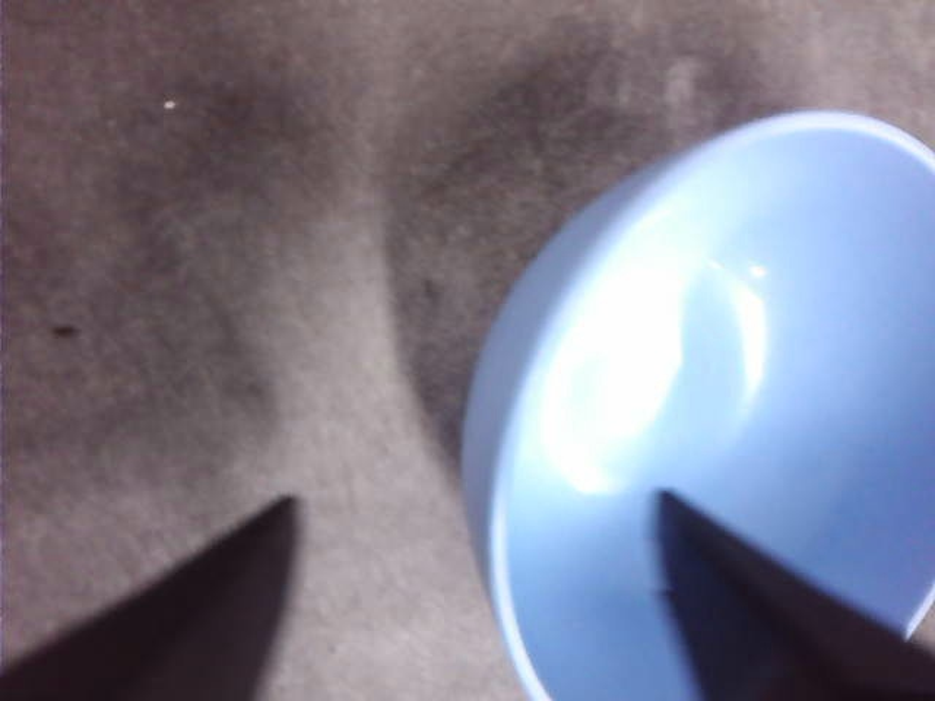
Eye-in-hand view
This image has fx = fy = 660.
Q1. What forward advance puts the fingertips level with the blue bowl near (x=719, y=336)? Measure in inches. Number only.
A1. 2.5

Q2. Is the gripper to the left of the blue bowl in the image? True or false?
A2. True

